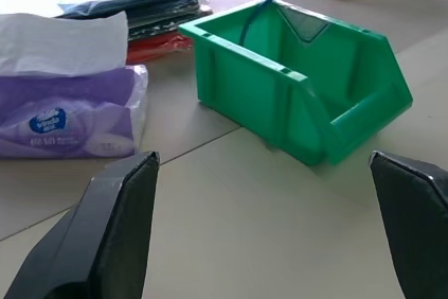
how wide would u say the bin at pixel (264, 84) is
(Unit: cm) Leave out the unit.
16.9
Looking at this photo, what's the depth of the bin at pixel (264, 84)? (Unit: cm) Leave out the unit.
31.0
